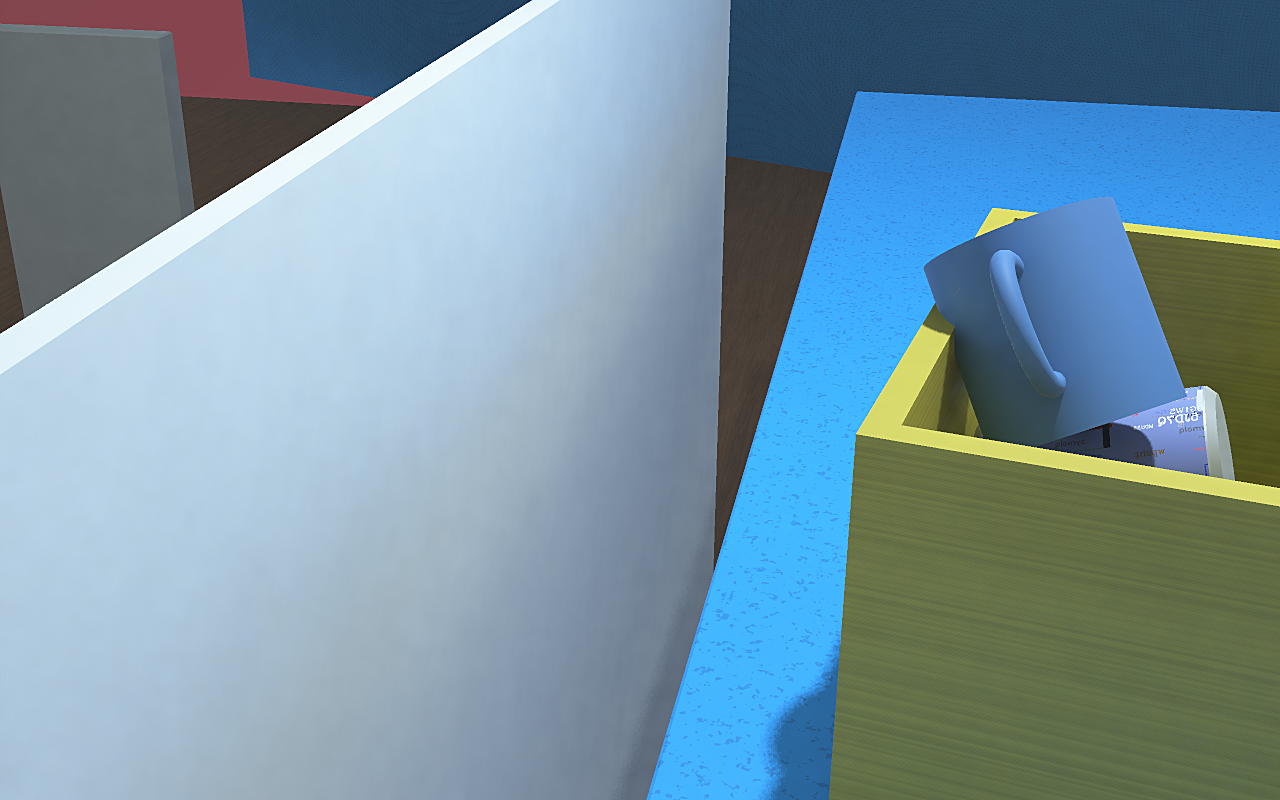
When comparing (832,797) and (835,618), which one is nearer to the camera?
(832,797)

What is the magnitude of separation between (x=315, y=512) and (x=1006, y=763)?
35.5 centimetres

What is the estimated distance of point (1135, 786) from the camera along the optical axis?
547 millimetres

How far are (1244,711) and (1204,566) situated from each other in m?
0.059

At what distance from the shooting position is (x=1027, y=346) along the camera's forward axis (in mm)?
567

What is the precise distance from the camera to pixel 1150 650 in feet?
1.717

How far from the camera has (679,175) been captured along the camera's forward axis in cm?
171.9

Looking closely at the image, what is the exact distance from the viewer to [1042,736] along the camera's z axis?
554 mm

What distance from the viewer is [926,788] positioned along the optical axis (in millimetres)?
583

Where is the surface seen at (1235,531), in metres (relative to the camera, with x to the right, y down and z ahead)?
(0.201, 0.044, 0.495)

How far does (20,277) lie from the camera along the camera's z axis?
318.1 centimetres

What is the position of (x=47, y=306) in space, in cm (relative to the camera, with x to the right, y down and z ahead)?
(-21.1, -3.3, 52.0)

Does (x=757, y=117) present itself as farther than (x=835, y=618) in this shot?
Yes

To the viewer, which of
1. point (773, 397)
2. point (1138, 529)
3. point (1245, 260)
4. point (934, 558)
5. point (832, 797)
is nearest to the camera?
point (1138, 529)

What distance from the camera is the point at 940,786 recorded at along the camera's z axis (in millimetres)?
580

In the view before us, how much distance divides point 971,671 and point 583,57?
770 millimetres

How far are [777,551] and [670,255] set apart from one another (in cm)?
86.0
